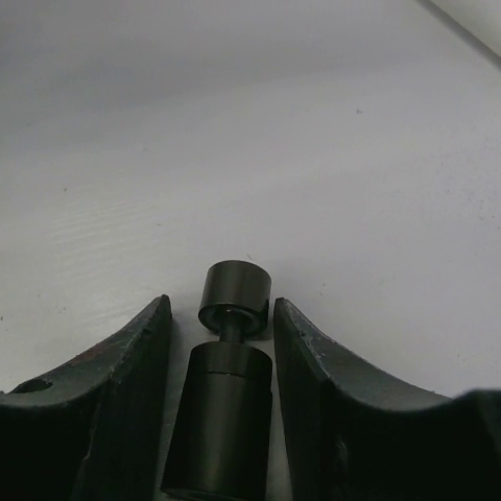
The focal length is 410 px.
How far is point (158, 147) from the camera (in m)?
0.196
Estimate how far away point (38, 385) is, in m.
0.074
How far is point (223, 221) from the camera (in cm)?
17.1
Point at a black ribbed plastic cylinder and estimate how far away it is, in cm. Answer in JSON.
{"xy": [217, 456], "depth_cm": 10.3}
